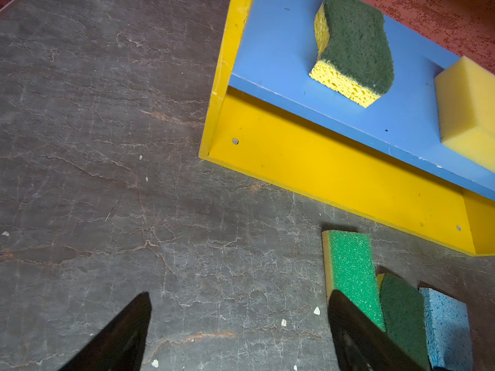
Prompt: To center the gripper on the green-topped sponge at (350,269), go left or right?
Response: Right, as far as I can tell.

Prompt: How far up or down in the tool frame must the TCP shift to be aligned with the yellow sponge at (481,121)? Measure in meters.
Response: It's 0.050 meters up in the gripper's frame.

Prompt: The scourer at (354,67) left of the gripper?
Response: No.

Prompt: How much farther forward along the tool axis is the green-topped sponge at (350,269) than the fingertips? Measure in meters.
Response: Something like 0.136 meters.

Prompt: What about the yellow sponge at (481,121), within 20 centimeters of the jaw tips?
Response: No.

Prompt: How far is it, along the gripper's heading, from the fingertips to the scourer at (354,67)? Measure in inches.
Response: 5.3 inches in the pointing direction.

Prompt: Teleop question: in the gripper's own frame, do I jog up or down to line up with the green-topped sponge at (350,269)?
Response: Shift down.

